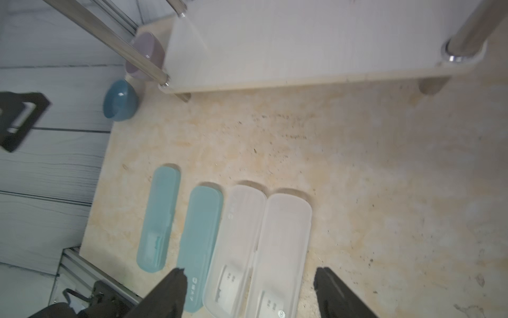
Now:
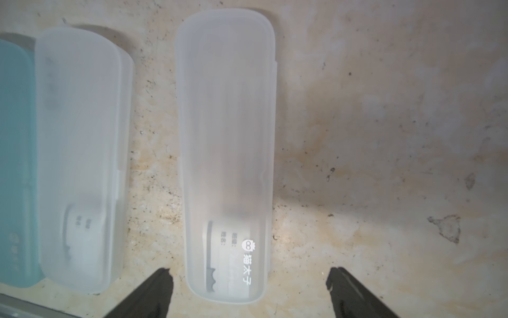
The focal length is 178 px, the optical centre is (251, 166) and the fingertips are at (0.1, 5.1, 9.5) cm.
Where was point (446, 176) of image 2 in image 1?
[458, 273]
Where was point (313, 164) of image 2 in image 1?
[358, 255]
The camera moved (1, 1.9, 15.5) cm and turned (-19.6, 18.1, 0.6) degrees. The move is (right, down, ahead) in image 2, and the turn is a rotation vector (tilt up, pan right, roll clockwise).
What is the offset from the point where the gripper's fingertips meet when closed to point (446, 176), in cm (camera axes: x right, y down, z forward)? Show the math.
In image 1: (458, 273)
Lens distortion: small
Corrected for the turn = (458, 273) rotated by (19.6, -18.1, -0.6) degrees = (346, 186)
Shift in x = 346 - 446 = -100 px
Pixels from centre = 346 - 251 = 95 px
Depth = (focal length * move right - pixels from centre * move ahead) / shift = (178 * 1 - 95 * 15.5) / (-100) = (178 - 1472.5) / (-100) = -1294.5 / (-100) = 12.9 cm
Right of the camera = (x - centre x) * depth / focal length = (446 - 251) * 12.9 / 178 = 14.1 cm
Down from the camera = (y - centre y) * depth / focal length = (176 - 166) * 12.9 / 178 = 0.7 cm
Offset = (right, down, depth) - fingertips = (14.1, 0.7, 12.9) - (0.1, 5.1, 9.5) = (14.0, -4.4, 3.4) cm
Between the fingers? no
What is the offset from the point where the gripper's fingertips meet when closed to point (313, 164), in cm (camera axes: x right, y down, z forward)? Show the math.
In image 1: (358, 255)
Lens distortion: small
Corrected for the turn = (358, 255) rotated by (19.6, -18.1, -0.6) degrees = (286, 181)
Shift in x = 286 - 313 = -27 px
Pixels from centre = 286 - 251 = 35 px
Depth = (focal length * move right - pixels from centre * move ahead) / shift = (178 * 1 - 35 * 15.5) / (-27) = (178 - 542.5) / (-27) = -364.5 / (-27) = 13.5 cm
Right of the camera = (x - centre x) * depth / focal length = (313 - 251) * 13.5 / 178 = 4.7 cm
Down from the camera = (y - centre y) * depth / focal length = (164 - 166) * 13.5 / 178 = -0.2 cm
Offset = (right, down, depth) - fingertips = (4.7, -0.2, 13.5) - (0.1, 5.1, 9.5) = (4.6, -5.3, 4.0) cm
Between the fingers? no
